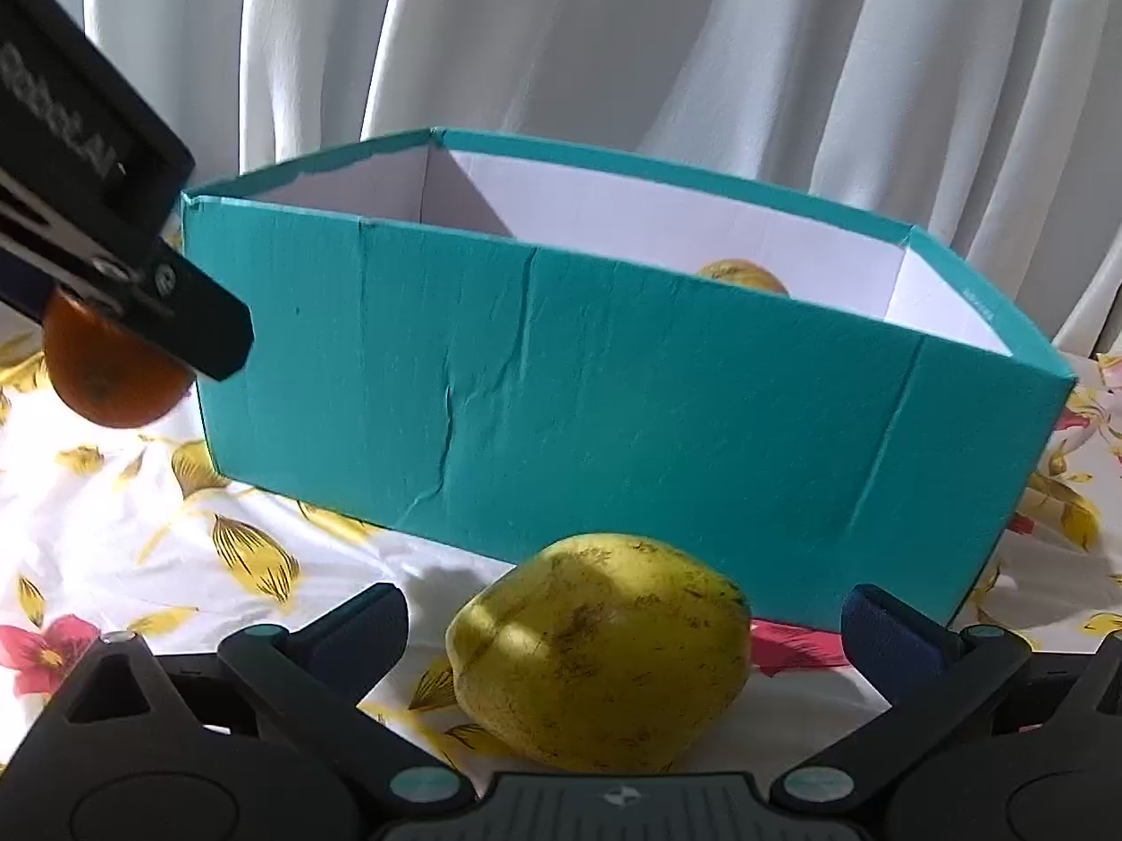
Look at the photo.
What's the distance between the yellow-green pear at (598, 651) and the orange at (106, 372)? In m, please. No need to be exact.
around 0.12m
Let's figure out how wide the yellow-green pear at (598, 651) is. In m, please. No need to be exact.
around 0.06m
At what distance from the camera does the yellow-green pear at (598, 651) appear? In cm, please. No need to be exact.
around 13cm
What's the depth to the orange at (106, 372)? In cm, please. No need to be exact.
around 11cm
